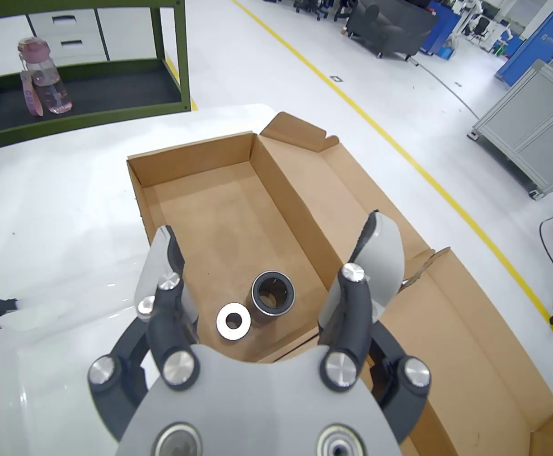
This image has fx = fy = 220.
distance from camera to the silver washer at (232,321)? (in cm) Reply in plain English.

About 25.8 cm.

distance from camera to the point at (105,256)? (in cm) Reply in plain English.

About 29.6 cm.

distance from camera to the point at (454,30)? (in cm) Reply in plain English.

About 378.8 cm.

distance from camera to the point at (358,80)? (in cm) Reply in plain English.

About 226.4 cm.

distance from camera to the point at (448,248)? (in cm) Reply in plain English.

About 38.2 cm.

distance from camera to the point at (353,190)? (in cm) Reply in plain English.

About 48.3 cm.

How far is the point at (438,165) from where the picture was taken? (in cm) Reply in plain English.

177.1 cm.

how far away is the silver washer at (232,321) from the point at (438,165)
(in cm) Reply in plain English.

roughly 215.9 cm

